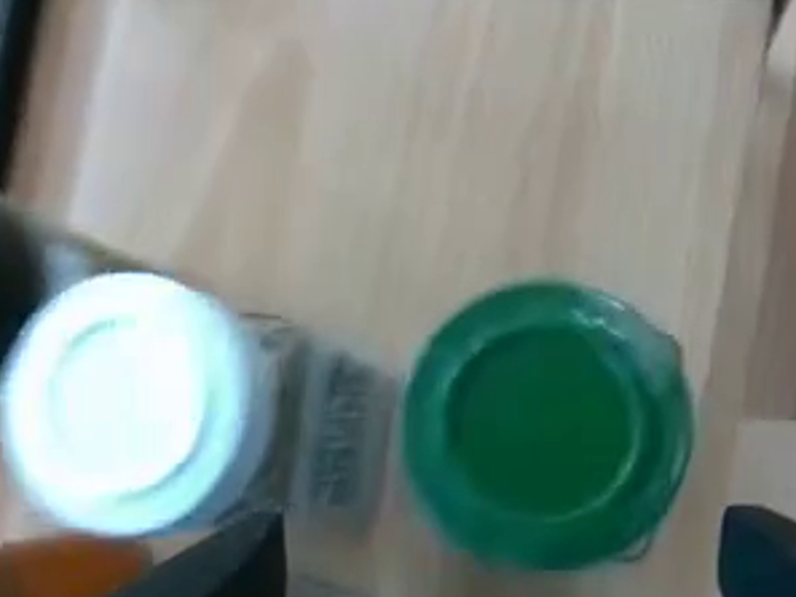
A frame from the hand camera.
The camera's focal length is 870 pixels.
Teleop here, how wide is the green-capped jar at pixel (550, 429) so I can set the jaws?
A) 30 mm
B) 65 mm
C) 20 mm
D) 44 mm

D

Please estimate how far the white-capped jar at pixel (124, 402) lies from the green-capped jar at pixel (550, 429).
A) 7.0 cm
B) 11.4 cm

A

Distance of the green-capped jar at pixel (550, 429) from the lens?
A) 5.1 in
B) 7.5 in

A

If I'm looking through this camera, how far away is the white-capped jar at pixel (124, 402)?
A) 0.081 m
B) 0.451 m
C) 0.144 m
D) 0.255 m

C

